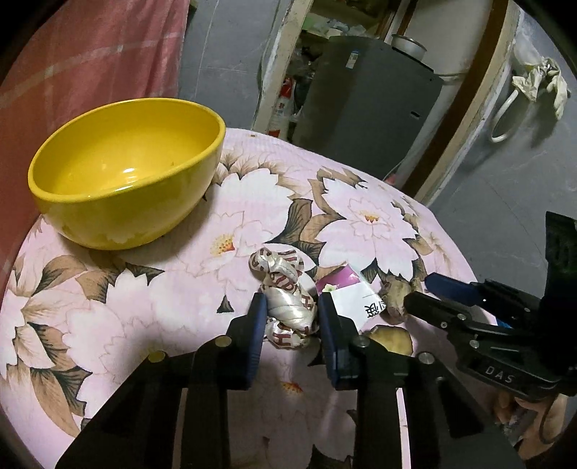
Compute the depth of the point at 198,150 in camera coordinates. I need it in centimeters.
15.3 centimeters
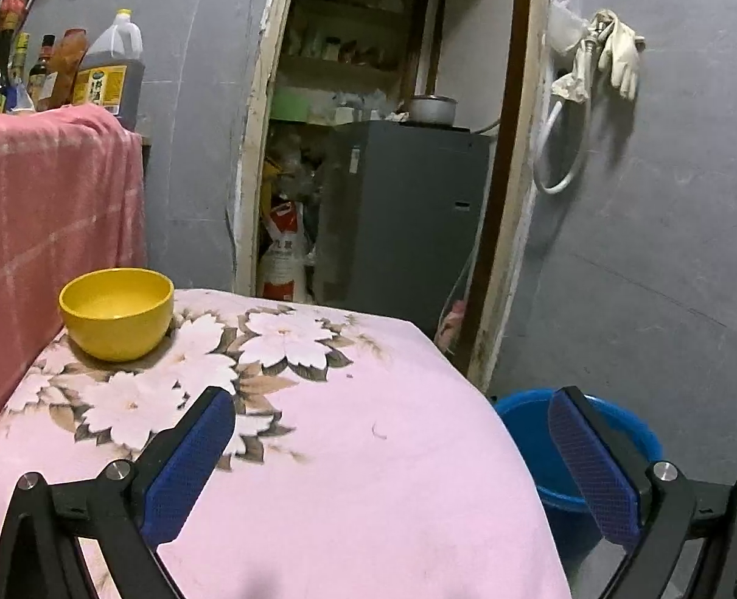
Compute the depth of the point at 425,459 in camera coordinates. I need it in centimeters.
27.2 centimeters
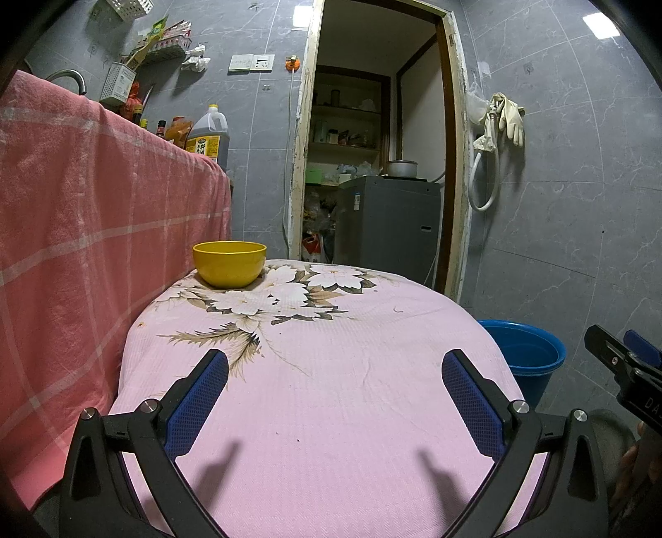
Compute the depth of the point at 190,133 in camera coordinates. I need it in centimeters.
59.9 centimeters
